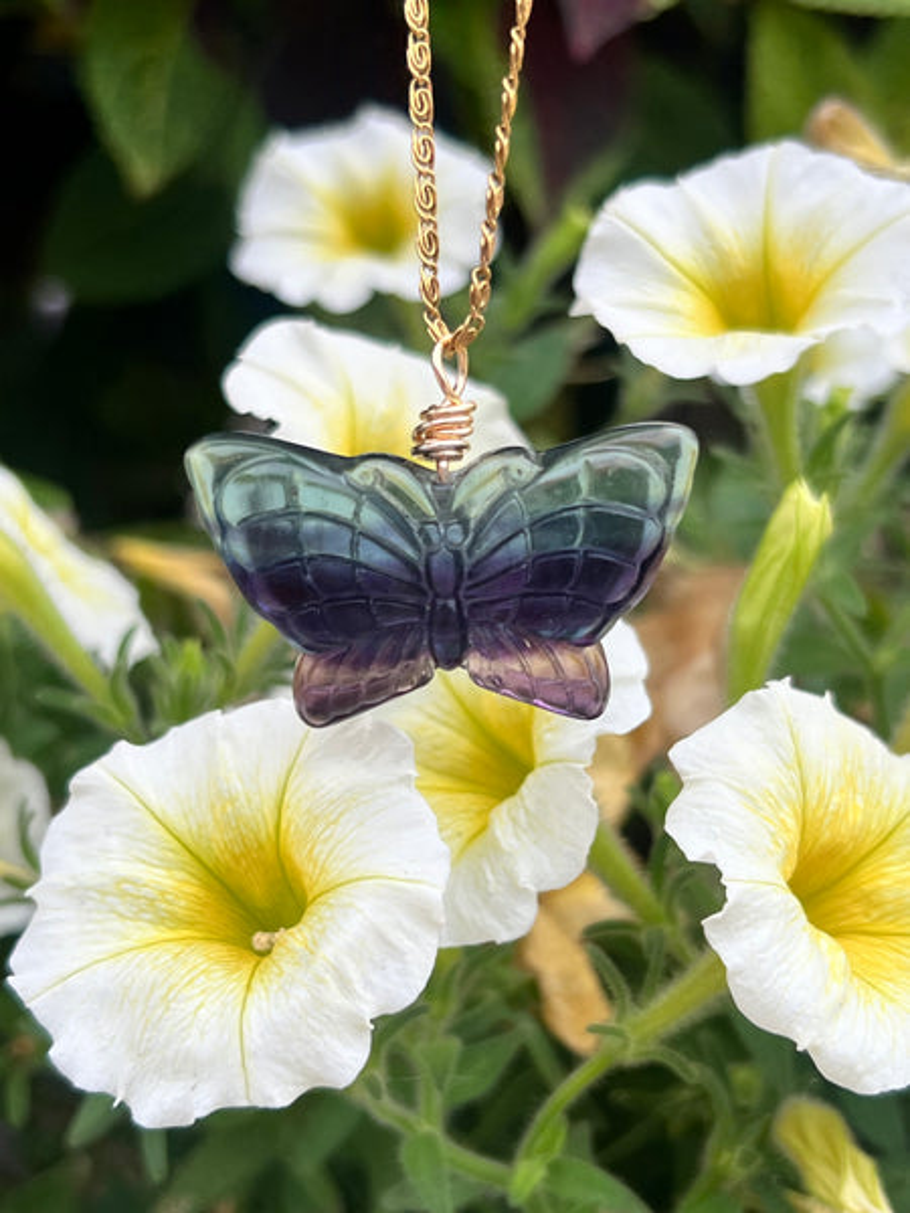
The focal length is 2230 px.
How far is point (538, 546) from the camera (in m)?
0.202
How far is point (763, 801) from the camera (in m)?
0.205
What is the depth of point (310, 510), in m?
0.200
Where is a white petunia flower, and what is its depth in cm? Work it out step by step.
Pixel: (514, 789)
Edges: (458, 943), (619, 623)
Apparent span = sqrt((619 - 458)**2 + (943 - 623)**2) = 358 px
Real span ~ 3.4 cm
Depth = focal length * real span / apparent span = 2230 * 3.4 / 358 = 21.2 cm
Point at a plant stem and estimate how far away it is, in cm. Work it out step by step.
Pixel: (629, 1044)
Edges: (514, 1161), (718, 963)
Apparent span = sqrt((718 - 514)**2 + (1161 - 963)**2) = 284 px
Real span ~ 2.9 cm
Depth = focal length * real span / apparent span = 2230 * 2.9 / 284 = 22.8 cm
